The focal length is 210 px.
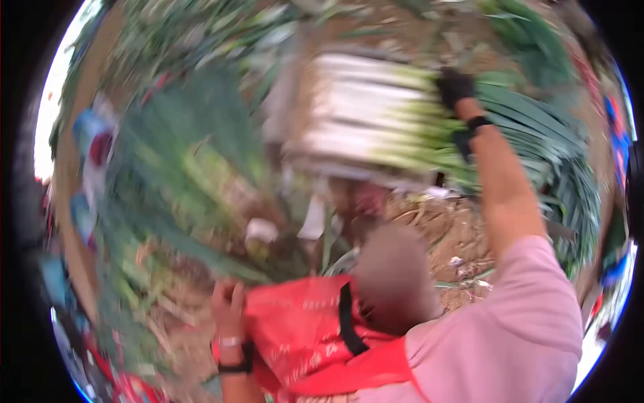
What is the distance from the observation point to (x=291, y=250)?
649mm

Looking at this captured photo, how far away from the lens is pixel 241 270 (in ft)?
2.18

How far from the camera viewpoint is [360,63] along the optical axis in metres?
0.41

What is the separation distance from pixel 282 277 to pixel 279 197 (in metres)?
0.27

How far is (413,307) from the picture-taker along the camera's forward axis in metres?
0.28

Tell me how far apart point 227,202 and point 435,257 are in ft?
2.54

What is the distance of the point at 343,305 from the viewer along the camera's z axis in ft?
1.29

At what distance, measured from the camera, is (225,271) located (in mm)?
678

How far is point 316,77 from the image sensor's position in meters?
0.42

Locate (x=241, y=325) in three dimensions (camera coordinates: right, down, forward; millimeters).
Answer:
(-158, 238, 296)

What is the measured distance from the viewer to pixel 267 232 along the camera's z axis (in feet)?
1.98

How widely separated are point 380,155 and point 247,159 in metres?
0.44

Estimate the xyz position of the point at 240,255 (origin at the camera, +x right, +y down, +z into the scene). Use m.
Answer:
(-0.306, 0.211, 0.647)

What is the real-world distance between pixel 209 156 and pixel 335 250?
53.7 centimetres

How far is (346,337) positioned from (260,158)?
0.58 metres

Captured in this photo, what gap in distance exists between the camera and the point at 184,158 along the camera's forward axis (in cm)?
58.5

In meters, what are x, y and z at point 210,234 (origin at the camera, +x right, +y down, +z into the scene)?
(-0.421, 0.145, 0.641)
